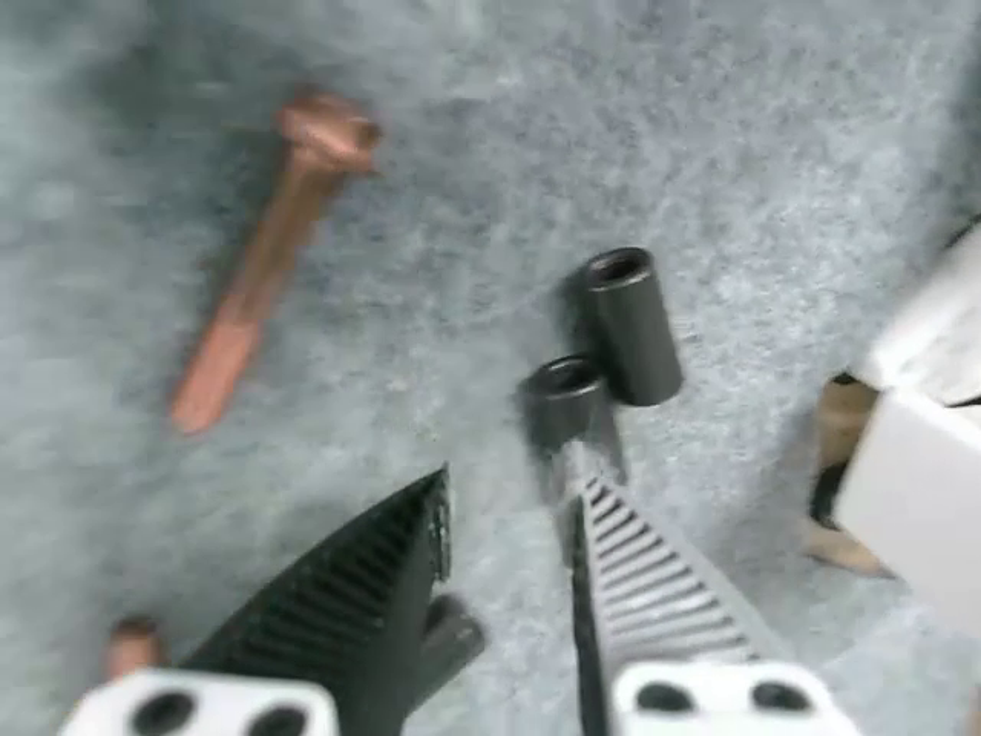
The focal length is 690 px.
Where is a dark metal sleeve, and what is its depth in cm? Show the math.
Position in the image: (635, 341)
Endpoints: (611, 252), (651, 405)
Size in pixels = √((651 - 611)² + (405 - 252)²) = 158 px
Physical size ≈ 3.7 cm
Depth = focal length × physical size / size in pixels = 690 × 3.7 / 158 = 16.2 cm
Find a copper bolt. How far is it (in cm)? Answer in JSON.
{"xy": [331, 137], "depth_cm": 12.1}
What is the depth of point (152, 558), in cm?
17.0
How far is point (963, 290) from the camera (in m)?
0.182
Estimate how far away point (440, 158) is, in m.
0.141
